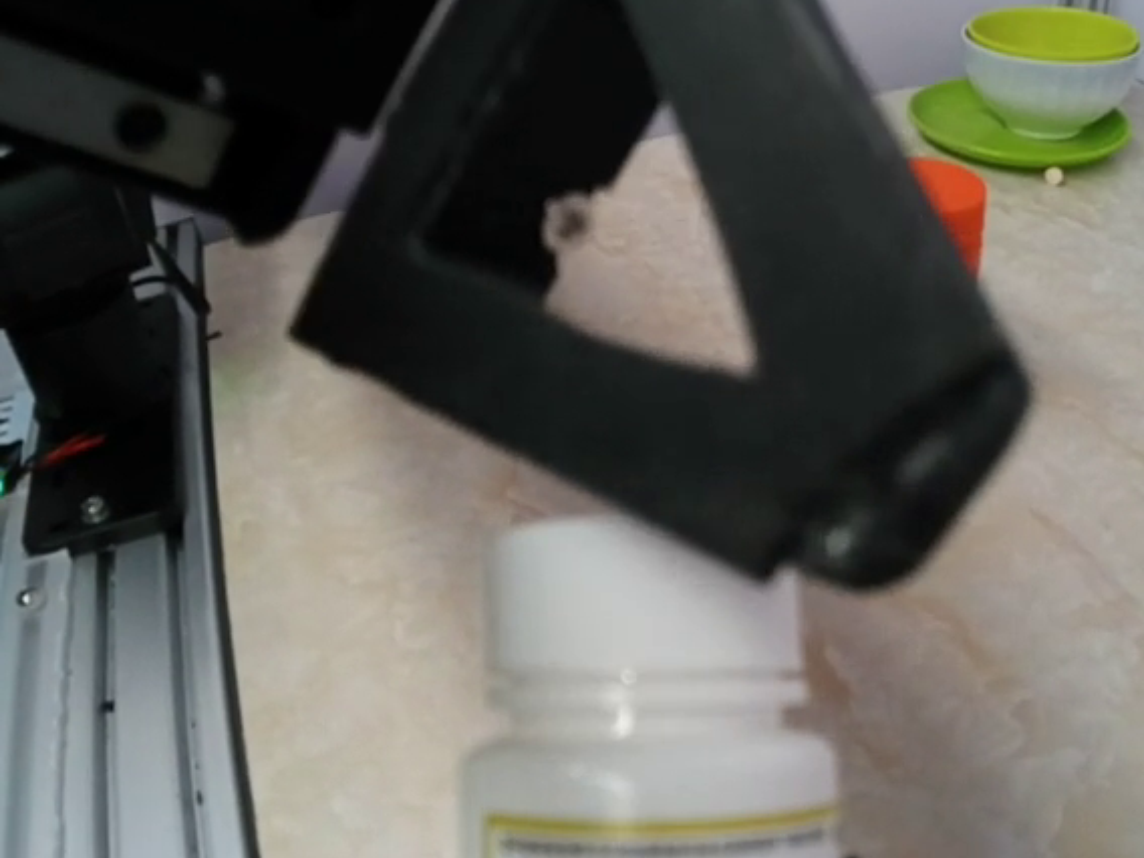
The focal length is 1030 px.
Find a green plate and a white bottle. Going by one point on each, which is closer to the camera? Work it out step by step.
Green plate: pixel (951, 117), depth: about 68.4 cm
White bottle: pixel (647, 663), depth: about 7.6 cm
Comparison: 7.6 < 68.4
Answer: white bottle
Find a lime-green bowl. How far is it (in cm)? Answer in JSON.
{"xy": [1028, 33], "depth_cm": 67.5}
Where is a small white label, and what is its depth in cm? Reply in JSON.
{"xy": [786, 842], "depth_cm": 7.4}
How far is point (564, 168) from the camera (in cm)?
9.9
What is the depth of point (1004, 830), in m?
0.273
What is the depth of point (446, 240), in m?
0.096
